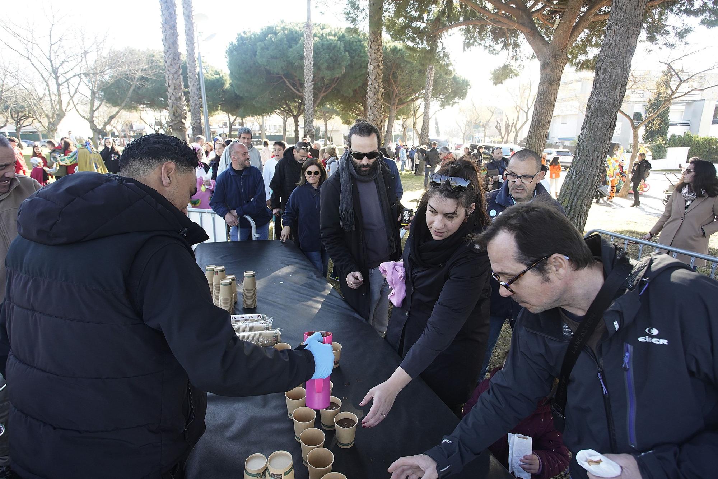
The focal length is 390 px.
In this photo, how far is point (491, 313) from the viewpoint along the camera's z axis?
2998 mm

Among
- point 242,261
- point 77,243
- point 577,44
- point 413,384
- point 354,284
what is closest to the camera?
point 77,243

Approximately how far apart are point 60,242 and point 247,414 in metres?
0.96

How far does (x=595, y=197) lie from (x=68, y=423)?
15199mm

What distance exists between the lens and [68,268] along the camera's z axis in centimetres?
109

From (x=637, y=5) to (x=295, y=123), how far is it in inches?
866

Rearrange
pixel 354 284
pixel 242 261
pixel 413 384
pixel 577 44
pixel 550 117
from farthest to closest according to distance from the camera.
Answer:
pixel 577 44
pixel 550 117
pixel 242 261
pixel 354 284
pixel 413 384

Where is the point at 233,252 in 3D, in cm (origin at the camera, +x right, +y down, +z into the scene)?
(-129, 13, 401)

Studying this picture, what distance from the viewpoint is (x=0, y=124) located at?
3422 centimetres

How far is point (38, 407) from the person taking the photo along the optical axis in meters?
1.16

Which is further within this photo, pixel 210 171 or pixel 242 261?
pixel 210 171

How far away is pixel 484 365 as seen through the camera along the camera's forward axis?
3137 millimetres

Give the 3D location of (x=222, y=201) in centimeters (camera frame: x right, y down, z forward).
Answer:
(-170, -47, 486)

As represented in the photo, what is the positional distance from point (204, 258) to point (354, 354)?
230cm

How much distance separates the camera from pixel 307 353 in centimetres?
144

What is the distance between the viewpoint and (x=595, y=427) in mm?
1195

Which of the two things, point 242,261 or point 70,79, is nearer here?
point 242,261

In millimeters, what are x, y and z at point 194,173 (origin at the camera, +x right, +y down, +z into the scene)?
(-632, -255, 1498)

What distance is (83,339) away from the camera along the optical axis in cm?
110

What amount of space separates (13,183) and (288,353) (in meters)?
2.55

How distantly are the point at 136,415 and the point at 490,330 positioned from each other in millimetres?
2646

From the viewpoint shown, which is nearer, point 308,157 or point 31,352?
point 31,352

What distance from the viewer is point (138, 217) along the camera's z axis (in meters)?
1.12
